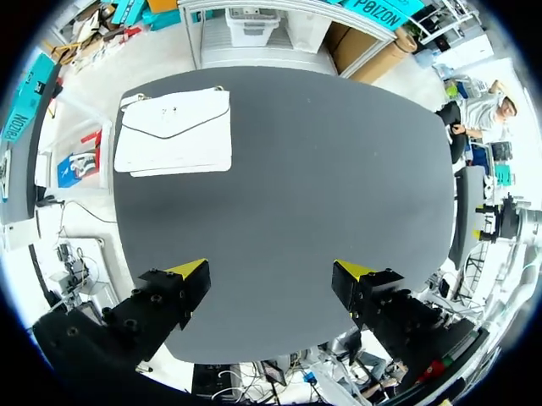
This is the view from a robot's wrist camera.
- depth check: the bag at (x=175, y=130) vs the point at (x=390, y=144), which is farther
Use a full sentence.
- Comparing how far the bag at (x=175, y=130) and the point at (x=390, y=144) are from the camera, the farther is the point at (x=390, y=144).
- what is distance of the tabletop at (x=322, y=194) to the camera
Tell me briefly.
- The camera depth at the tabletop at (x=322, y=194) is 34 cm.
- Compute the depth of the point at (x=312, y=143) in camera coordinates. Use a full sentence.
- The point at (x=312, y=143) has a depth from the camera of 33 cm.
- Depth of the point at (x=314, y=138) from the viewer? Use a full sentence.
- Looking through the camera, the point at (x=314, y=138) is about 34 cm away.
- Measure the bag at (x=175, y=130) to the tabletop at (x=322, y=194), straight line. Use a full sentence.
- The real-world distance between the bag at (x=175, y=130) and the tabletop at (x=322, y=194) is approximately 28 cm.
